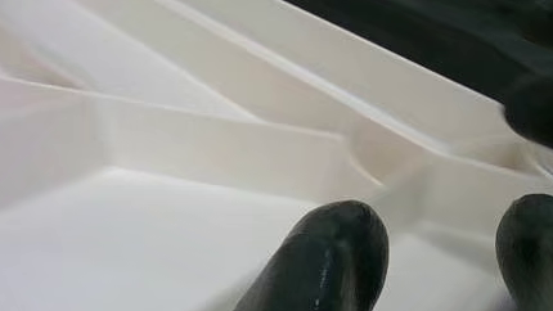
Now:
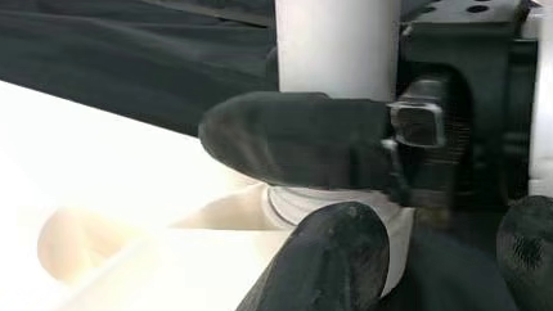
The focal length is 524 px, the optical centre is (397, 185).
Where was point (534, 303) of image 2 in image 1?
on the gripper
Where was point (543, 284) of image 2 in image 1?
on the gripper
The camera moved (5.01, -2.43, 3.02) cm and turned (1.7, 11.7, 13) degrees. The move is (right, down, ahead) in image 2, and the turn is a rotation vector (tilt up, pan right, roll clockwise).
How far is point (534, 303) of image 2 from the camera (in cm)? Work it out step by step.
Same point in image 1: it moves with the camera, so can't triangulate
Depth by eye ≈ 8.5 cm
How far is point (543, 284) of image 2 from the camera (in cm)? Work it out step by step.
Same point in image 1: it moves with the camera, so can't triangulate
Depth by eye ≈ 8.0 cm
